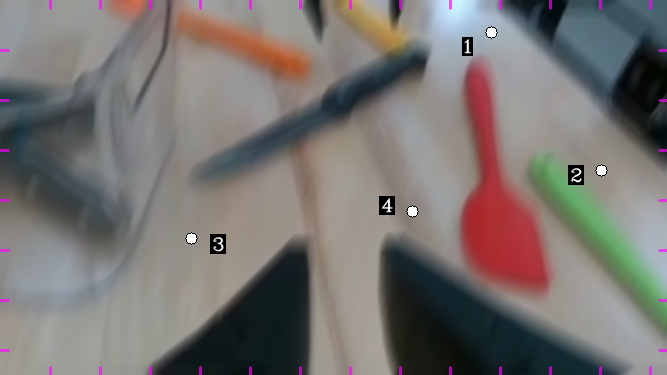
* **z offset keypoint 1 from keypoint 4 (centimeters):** 18.2
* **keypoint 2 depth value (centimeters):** 32.2
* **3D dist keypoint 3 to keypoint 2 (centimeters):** 23.5
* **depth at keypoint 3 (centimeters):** 24.8
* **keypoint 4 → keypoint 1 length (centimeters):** 24.9
